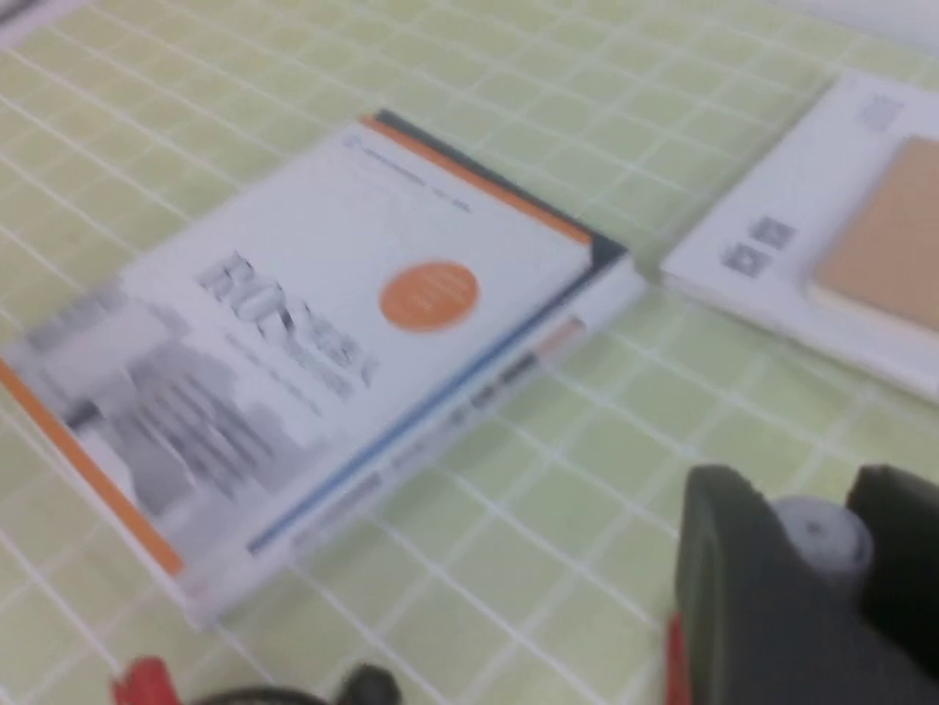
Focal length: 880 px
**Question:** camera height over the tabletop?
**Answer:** It's 0.359 meters up.

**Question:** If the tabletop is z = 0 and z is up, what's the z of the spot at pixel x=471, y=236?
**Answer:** Its height is 0.037 meters.

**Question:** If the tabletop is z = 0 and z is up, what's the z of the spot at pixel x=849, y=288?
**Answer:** Its height is 0.019 meters.

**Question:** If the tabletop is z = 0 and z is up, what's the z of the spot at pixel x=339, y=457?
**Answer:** It's 0.030 meters up.

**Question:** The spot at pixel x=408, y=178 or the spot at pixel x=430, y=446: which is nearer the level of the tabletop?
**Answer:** The spot at pixel x=430, y=446 is lower.

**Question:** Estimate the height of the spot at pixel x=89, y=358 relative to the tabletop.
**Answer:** It's 0.037 meters up.

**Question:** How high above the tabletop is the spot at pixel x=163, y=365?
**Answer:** Its height is 0.037 meters.

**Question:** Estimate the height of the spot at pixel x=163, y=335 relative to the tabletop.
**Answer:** Its height is 0.037 meters.

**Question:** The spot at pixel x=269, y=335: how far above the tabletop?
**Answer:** It's 0.037 meters up.

